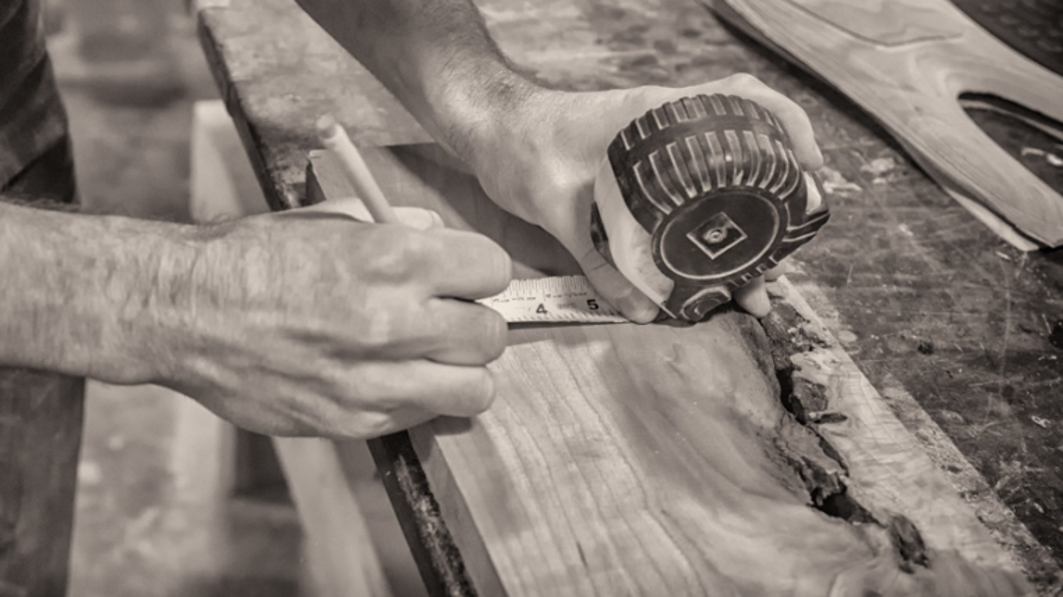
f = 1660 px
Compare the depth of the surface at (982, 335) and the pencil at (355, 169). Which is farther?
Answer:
the surface at (982, 335)
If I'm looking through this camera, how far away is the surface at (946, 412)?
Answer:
around 0.653 meters
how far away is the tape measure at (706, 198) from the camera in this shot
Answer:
around 0.590 meters
